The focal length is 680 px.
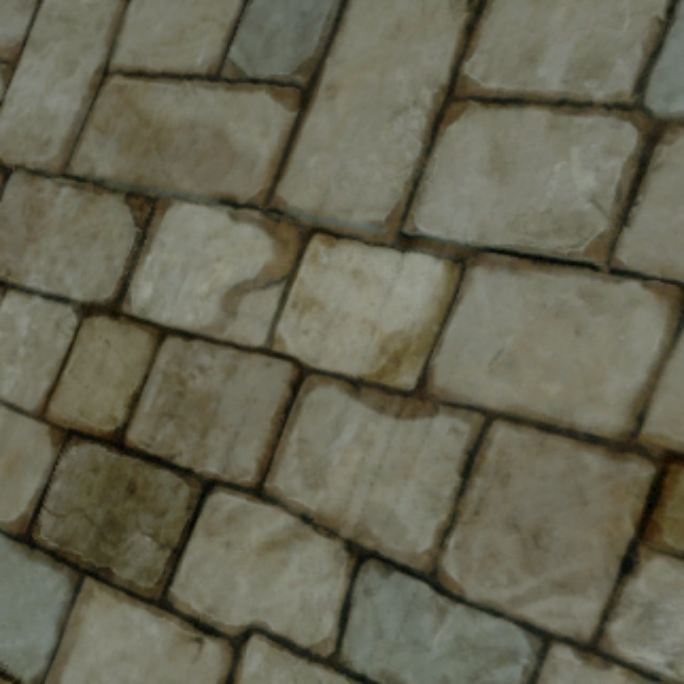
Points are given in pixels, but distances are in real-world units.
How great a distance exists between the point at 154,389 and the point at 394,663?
945 mm

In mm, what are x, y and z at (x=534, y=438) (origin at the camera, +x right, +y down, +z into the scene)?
(406, 221, 1513)

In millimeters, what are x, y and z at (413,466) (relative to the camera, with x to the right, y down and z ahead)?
(158, 295, 1571)

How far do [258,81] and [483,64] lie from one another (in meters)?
0.61

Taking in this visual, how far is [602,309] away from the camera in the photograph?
61.9 inches

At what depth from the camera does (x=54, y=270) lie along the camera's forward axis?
6.76ft

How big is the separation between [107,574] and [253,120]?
1307 mm

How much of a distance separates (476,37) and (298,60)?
0.47 m

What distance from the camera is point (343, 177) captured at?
1.87 meters

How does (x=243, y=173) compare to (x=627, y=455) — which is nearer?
(x=627, y=455)

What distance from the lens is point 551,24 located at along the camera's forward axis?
1.84m

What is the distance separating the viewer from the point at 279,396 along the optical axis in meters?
1.71

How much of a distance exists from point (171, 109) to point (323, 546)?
4.48ft

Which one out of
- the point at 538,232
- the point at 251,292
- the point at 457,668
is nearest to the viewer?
the point at 457,668

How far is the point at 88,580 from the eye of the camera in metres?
1.69

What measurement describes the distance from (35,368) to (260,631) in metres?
1.06

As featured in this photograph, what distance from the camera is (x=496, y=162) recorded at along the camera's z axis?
1.76 metres

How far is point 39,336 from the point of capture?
6.56 ft

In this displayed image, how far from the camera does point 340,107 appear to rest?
1.94m

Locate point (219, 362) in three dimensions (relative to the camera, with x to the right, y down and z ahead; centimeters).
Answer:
(-33, 6, 179)

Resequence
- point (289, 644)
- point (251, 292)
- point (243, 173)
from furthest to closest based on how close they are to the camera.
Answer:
point (243, 173), point (251, 292), point (289, 644)

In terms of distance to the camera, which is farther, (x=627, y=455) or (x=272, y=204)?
(x=272, y=204)

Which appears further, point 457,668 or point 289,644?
point 289,644
